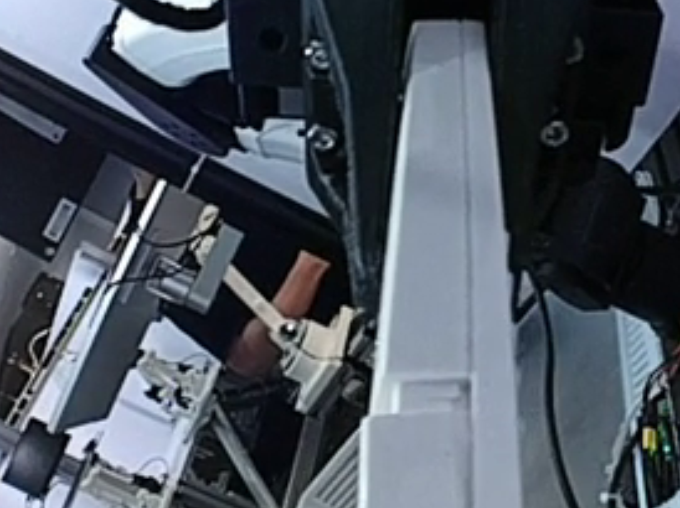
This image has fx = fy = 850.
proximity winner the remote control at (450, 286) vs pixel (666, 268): the remote control at (450, 286)
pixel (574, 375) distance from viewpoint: 27.1 in
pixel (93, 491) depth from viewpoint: 130.2 in
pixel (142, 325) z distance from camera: 42.2 in
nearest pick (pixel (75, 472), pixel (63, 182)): pixel (63, 182)
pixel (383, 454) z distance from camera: 3.1 in
